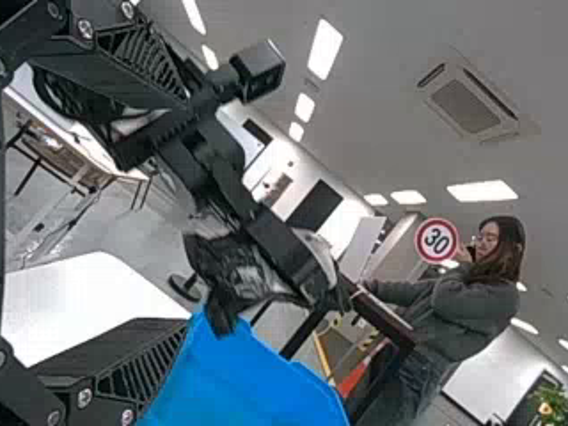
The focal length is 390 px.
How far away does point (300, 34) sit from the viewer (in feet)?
13.508

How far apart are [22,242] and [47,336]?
5.397 feet

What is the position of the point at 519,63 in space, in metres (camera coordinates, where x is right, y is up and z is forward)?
(1.550, 0.994, 2.369)

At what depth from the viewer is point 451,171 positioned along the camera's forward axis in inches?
164.36

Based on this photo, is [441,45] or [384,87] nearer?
[441,45]

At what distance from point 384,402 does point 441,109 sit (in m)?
2.900

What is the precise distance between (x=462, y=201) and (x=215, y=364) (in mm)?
4678

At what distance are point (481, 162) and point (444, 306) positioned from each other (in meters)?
2.837

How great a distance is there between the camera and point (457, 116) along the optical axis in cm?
332.0

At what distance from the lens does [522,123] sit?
2766 mm

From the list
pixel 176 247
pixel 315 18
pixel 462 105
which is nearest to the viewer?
pixel 462 105

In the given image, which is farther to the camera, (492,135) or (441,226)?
(441,226)

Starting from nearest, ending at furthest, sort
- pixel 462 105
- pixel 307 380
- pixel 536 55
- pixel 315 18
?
pixel 307 380
pixel 536 55
pixel 462 105
pixel 315 18

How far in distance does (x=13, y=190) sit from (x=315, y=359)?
326.3 cm

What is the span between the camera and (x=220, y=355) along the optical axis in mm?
532

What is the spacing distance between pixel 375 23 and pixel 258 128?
4.090 metres

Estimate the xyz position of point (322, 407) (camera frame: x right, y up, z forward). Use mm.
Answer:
(53, -264, 520)

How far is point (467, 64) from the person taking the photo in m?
2.717

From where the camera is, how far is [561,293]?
459.8 cm

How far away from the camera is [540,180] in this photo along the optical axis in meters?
3.154

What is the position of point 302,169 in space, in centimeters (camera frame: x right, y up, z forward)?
(35.3, 78.6, 697.2)

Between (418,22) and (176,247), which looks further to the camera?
(176,247)

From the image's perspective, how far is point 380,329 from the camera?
1.210 metres
